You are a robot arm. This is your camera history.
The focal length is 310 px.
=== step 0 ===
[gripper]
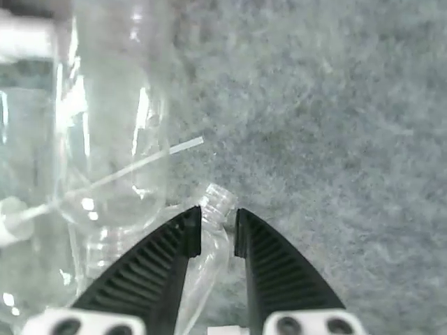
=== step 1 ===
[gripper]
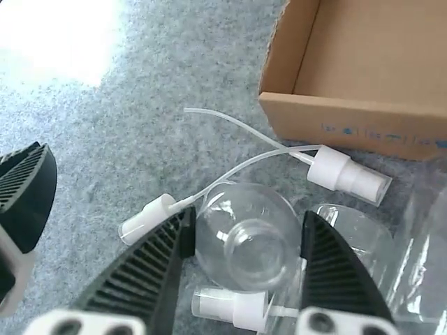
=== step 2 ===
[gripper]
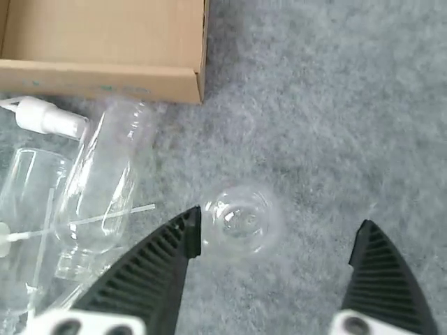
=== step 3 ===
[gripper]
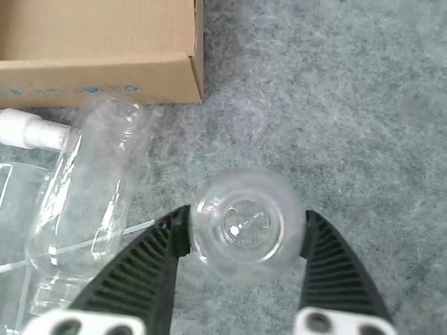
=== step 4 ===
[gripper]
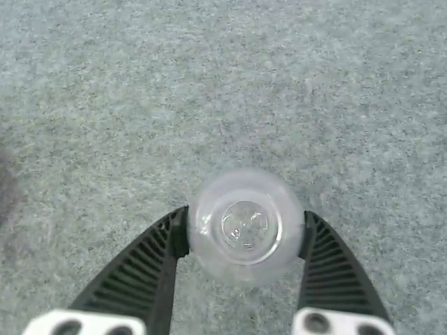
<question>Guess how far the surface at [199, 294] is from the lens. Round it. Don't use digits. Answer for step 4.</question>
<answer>Twenty-one centimetres.</answer>
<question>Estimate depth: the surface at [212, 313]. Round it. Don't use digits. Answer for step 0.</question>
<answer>Seventeen centimetres.</answer>
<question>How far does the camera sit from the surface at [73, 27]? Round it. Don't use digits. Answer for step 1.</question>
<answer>Thirty-seven centimetres.</answer>
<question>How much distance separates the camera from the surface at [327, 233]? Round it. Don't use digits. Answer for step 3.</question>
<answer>Eleven centimetres.</answer>
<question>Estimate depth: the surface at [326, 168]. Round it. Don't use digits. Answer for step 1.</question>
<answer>Eighteen centimetres.</answer>
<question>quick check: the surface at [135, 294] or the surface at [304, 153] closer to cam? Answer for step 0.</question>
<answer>The surface at [135, 294].</answer>
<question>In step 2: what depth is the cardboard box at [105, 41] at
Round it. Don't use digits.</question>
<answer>Twenty-four centimetres.</answer>
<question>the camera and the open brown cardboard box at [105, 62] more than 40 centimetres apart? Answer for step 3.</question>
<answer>No.</answer>
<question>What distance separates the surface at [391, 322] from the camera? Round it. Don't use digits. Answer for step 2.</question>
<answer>Eight centimetres.</answer>
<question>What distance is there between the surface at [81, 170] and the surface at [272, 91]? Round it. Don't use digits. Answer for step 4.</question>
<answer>Seventeen centimetres.</answer>
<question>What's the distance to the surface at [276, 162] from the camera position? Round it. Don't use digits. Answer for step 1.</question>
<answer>Twenty-one centimetres.</answer>
